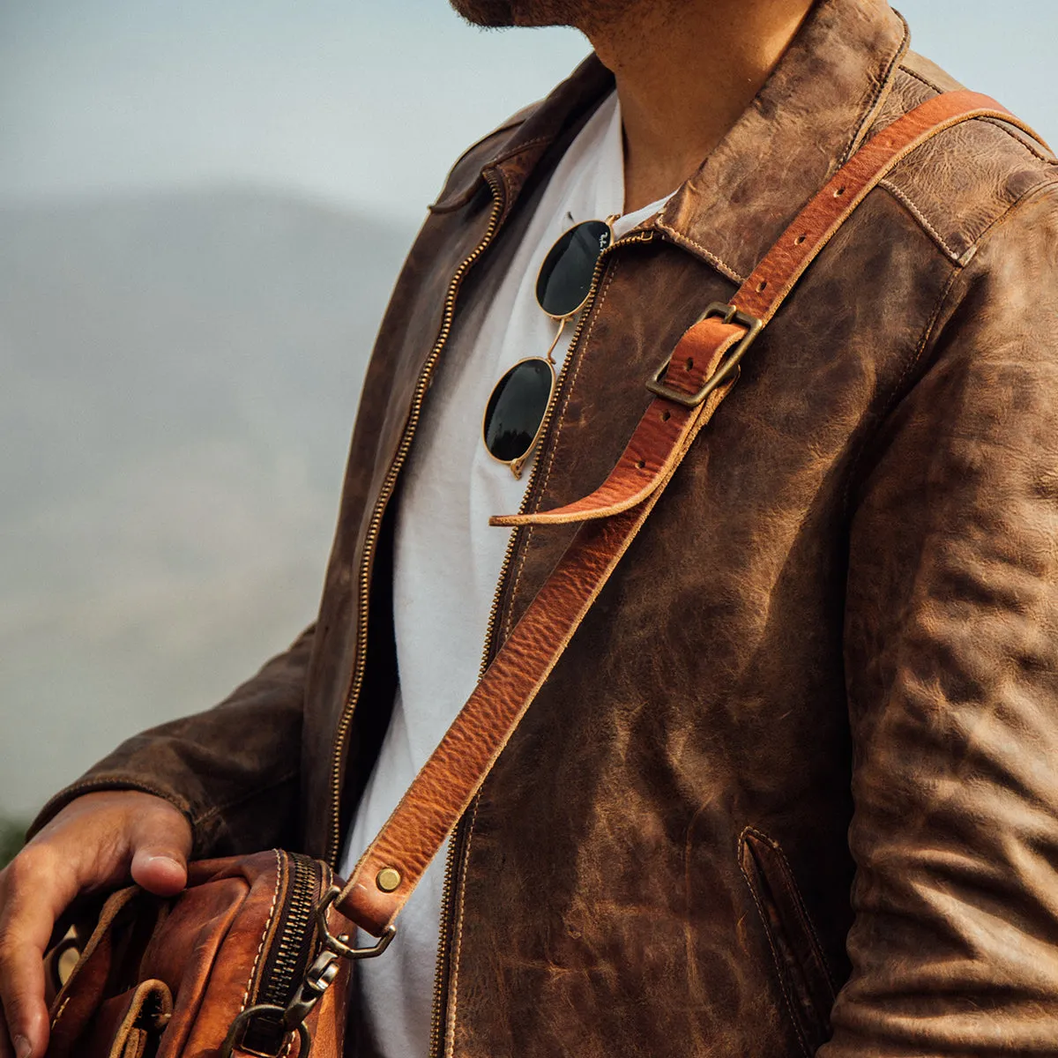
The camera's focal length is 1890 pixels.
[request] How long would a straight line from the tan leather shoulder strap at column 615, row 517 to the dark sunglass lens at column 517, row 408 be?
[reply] 126mm.
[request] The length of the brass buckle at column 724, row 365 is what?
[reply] 50mm.
